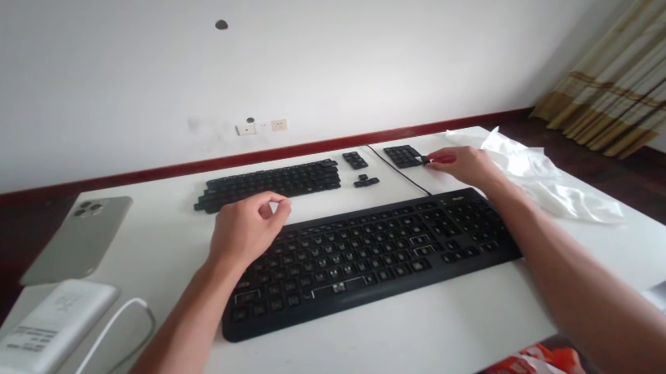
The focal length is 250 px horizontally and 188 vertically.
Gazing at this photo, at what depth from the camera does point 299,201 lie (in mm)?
441

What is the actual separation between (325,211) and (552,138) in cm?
227.4

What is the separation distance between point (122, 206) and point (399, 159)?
20.40 inches

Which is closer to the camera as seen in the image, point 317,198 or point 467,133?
point 317,198

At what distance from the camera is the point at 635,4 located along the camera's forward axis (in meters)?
1.169

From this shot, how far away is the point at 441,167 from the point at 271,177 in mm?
323

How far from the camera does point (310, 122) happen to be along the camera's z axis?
4.431ft

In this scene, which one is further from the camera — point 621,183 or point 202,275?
point 621,183

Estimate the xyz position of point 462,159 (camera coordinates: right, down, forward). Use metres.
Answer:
(0.227, -0.065, 0.441)

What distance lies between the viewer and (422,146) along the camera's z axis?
56.8cm

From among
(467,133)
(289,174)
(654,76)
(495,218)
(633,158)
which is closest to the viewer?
(495,218)

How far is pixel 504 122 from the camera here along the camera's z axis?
6.568 feet

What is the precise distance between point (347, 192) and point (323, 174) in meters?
0.072

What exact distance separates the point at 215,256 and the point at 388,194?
0.288m

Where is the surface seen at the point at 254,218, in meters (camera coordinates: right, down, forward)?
(-0.099, 0.050, 0.330)

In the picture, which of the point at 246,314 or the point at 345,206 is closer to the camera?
the point at 246,314

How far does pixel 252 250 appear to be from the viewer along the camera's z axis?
0.321 meters

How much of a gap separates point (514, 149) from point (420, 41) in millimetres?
1098

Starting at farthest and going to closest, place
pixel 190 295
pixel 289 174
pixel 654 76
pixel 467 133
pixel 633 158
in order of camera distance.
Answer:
pixel 633 158 > pixel 654 76 > pixel 467 133 > pixel 289 174 > pixel 190 295

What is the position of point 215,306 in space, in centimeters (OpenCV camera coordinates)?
(-12.0, 15.7, 29.1)

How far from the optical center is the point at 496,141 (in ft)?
1.795

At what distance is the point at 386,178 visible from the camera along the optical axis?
19.39 inches

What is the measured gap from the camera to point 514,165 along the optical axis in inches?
20.72
